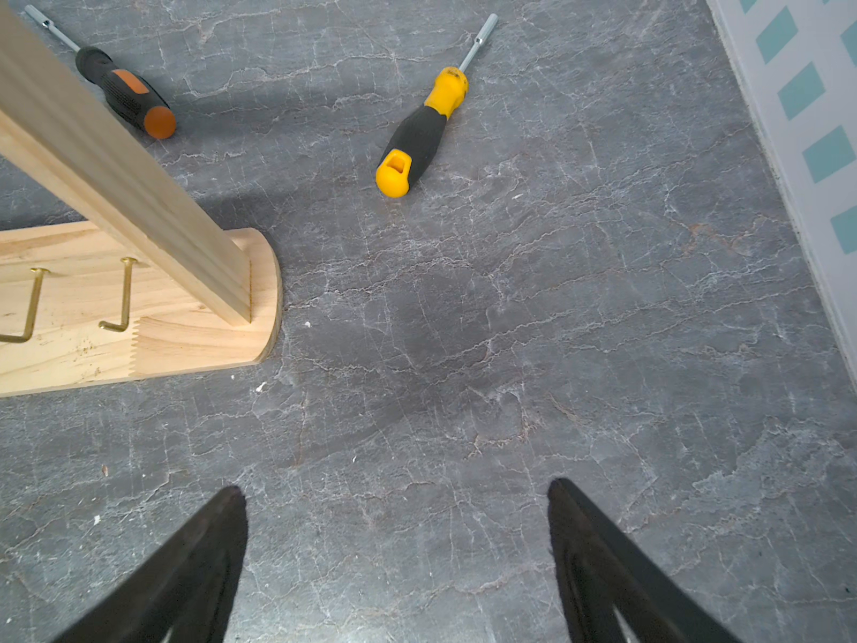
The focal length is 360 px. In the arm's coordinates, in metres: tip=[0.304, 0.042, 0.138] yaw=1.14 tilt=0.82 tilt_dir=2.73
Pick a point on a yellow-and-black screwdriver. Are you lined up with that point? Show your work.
Yellow-and-black screwdriver: pixel (414, 141)
Going straight down, the gripper lands at: (398, 481)
Offset right in the picture ≈ 0.010 m
Offset up in the picture ≈ 0.210 m
Picture right, in the arm's axes = (cos(yaw), sin(yaw)) = (cos(1.14), sin(1.14)) = (0.418, 0.909)
Picture up, in the arm's axes = (-sin(yaw), cos(yaw)) = (-0.909, 0.418)
Move = offset right · picture right + offset up · picture up = 0.010 · (0.418, 0.909) + 0.210 · (-0.909, 0.418) = (-0.187, 0.097) m
Goal = tip + move = (0.304, 0.042) + (-0.187, 0.097) = (0.117, 0.139) m
Distance to move = √((-0.187)² + 0.097²) = 0.211 m
Lined up (within 0.02 m)? 0.211 ≥ 0.02, so no
